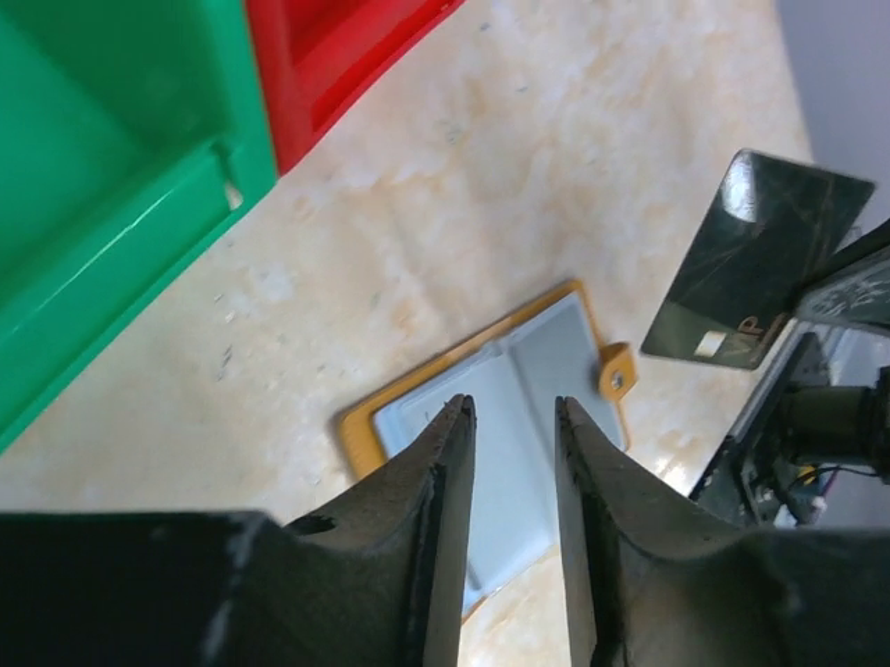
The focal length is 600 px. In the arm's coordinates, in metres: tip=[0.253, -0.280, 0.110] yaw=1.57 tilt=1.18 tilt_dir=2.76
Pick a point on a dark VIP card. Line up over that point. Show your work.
Dark VIP card: pixel (787, 204)
Spot straight below the gripper: (333, 416)
Offset right in the image ≈ 0.092 m
Offset up in the image ≈ 0.069 m
Image right, in the arm's axes = (cos(yaw), sin(yaw)) = (cos(1.57), sin(1.57)) = (0.001, 1.000)
Image up, in the arm's axes = (-sin(yaw), cos(yaw)) = (-1.000, 0.001)
Move = offset right * image right + offset up * image up = 0.092 * (0.001, 1.000) + 0.069 * (-1.000, 0.001) = (-0.069, 0.092) m
Goal = tip + move = (0.253, -0.280) + (-0.069, 0.092) = (0.184, -0.188) m
Distance to move = sqrt((-0.069)^2 + 0.092^2) = 0.115 m
Lined up already (within 0.02 m)? 0.115 >= 0.02, so no
